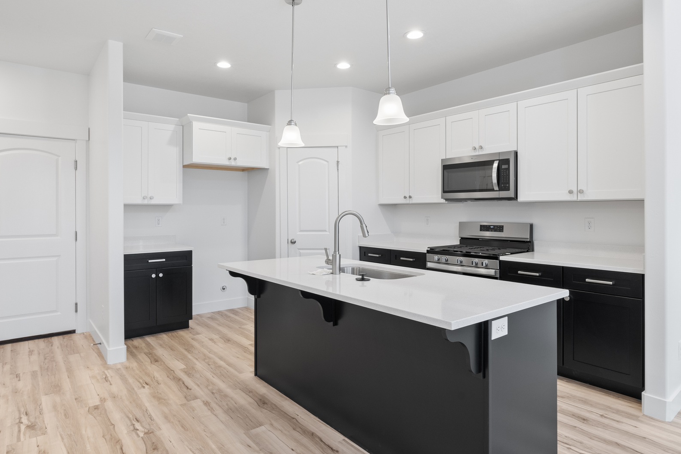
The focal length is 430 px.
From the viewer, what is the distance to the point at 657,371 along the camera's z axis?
2.62 m

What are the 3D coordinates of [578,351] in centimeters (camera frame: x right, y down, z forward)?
(164, 85, 305)

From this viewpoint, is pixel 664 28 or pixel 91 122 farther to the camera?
pixel 91 122

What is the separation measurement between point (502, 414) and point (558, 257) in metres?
1.95

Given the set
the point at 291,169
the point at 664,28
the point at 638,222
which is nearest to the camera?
the point at 664,28

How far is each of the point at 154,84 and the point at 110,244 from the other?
2093 mm

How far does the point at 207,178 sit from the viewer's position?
201 inches

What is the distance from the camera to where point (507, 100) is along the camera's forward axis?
12.1 feet

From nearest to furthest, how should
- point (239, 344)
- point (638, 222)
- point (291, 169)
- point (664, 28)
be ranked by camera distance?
point (664, 28), point (638, 222), point (239, 344), point (291, 169)

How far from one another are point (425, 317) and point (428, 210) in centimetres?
339

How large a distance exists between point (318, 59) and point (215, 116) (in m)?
1.91

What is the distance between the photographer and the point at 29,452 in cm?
222

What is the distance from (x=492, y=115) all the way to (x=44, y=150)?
13.9ft

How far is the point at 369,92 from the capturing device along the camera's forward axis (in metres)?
5.00

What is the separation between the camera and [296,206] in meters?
4.86

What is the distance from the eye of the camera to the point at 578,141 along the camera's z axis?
10.7ft

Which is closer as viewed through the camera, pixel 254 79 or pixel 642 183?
pixel 642 183

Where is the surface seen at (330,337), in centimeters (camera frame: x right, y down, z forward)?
(-6, 64, 256)

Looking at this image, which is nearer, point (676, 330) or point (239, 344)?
point (676, 330)

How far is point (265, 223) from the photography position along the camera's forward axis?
16.5 feet

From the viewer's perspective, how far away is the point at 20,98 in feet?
12.9

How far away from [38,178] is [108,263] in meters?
1.39

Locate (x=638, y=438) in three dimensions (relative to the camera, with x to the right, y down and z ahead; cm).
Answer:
(159, 112, 239)
